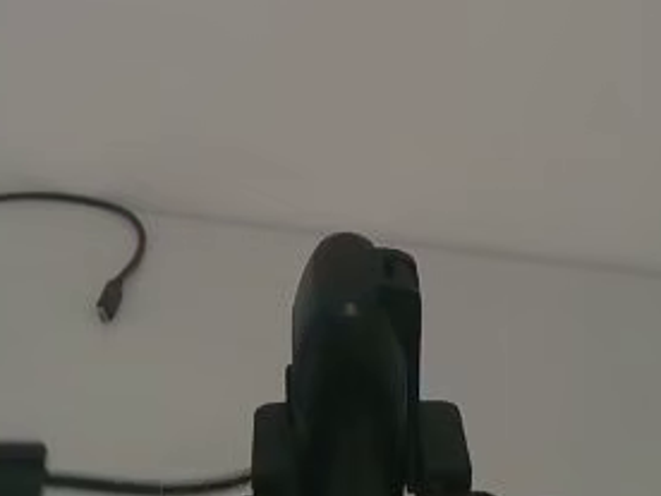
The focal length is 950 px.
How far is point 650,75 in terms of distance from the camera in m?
0.53

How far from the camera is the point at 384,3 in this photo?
539 millimetres

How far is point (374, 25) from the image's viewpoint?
1.795ft

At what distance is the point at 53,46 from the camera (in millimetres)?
596

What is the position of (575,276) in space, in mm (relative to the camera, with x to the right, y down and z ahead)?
(147, 17, 568)

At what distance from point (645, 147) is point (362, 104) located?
0.17 m

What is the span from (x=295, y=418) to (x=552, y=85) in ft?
1.39

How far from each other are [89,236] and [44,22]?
138 millimetres

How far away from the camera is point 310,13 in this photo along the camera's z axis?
21.70 inches

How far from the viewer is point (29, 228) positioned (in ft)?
1.94

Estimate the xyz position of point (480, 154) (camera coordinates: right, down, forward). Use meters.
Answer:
(0.091, -0.057, 0.575)

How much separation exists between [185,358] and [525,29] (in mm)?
261

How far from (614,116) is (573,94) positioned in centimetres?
2.7

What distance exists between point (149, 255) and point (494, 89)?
227 millimetres

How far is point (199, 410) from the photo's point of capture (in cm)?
44.4

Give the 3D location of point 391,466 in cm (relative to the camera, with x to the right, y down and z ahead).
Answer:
(1.0, 3.7, 15.9)

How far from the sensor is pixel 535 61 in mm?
539

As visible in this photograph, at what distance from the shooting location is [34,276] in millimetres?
543
